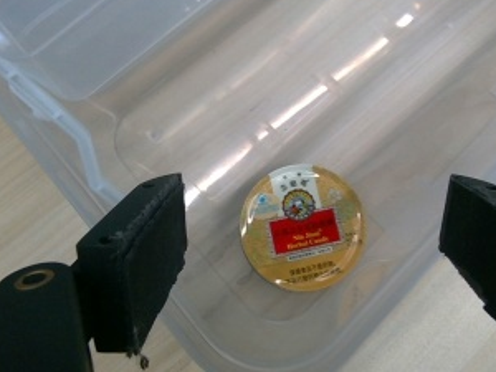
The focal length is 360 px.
How wide is the round gold candy tin where the fingers would close on it (metres)? No need to be exact.

0.07

What's the depth of the round gold candy tin in this frame (metres)? No need to be exact.

0.20

